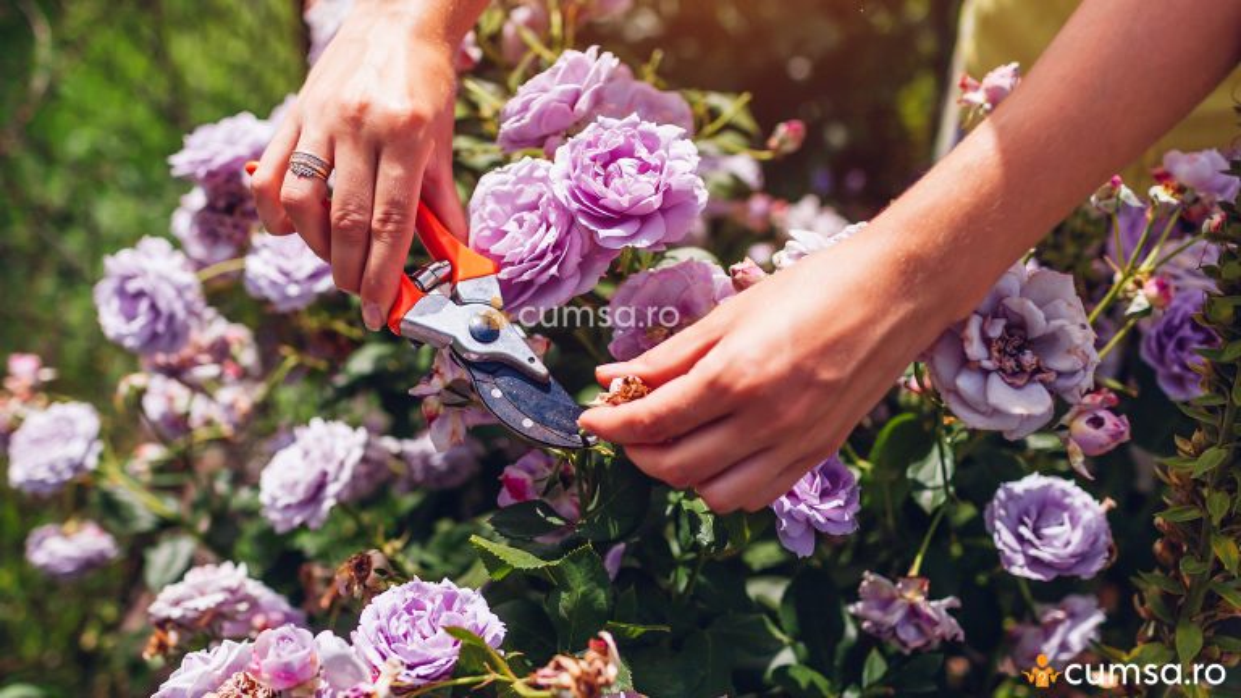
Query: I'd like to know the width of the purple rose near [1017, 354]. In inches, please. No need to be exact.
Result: 3
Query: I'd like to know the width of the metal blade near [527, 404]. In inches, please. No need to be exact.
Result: 1
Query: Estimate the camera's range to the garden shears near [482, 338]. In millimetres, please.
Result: 732
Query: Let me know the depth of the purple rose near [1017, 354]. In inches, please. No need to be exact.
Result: 28
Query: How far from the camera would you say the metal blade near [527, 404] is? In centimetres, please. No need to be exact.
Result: 73
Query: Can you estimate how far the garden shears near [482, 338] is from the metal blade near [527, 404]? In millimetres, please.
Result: 38
